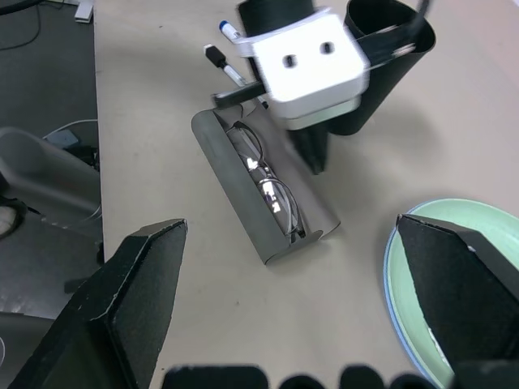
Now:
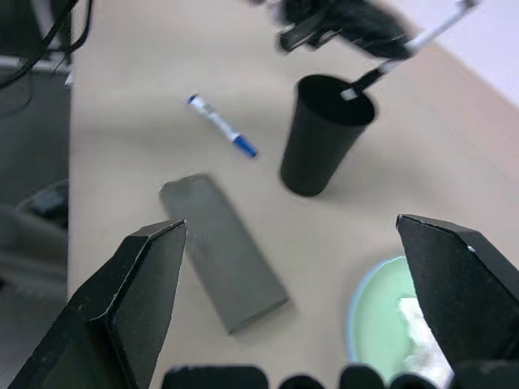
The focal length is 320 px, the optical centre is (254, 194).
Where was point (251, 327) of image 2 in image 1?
[286, 263]
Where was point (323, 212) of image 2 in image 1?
[361, 153]
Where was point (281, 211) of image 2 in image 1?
hidden
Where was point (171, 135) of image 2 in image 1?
[200, 63]
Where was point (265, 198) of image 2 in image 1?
hidden
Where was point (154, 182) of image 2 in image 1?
[183, 112]
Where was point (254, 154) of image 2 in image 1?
hidden
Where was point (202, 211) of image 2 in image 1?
[236, 144]
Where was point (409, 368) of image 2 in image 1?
hidden
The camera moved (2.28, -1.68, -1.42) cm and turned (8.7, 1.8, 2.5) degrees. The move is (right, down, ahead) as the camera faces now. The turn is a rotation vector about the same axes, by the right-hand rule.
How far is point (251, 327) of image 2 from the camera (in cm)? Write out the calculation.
In image 1: (286, 263)
Lens distortion: small
With the camera's turn undone = (286, 263) rotated by (-8.7, -1.8, -2.5) degrees = (281, 314)
Parallax in x = 281 - 251 = 30 px
Pixels from centre = 281 - 254 = 27 px
Depth = (focal length * move right - pixels from centre * move ahead) / parallax = (320 * 2.28 - 27 * (-1.42)) / 30 = (729.6 - (-38.34)) / 30 = 767.94 / 30 = 25.6 cm
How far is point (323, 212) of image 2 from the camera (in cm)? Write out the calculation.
In image 1: (361, 153)
Lens distortion: small
With the camera's turn undone = (361, 153) rotated by (-8.7, -1.8, -2.5) degrees = (348, 198)
Parallax in x = 348 - 323 = 25 px
Pixels from centre = 348 - 254 = 94 px
Depth = (focal length * move right - pixels from centre * move ahead) / parallax = (320 * 2.28 - 94 * (-1.42)) / 25 = (729.6 - (-133.48)) / 25 = 863.08 / 25 = 34.5 cm
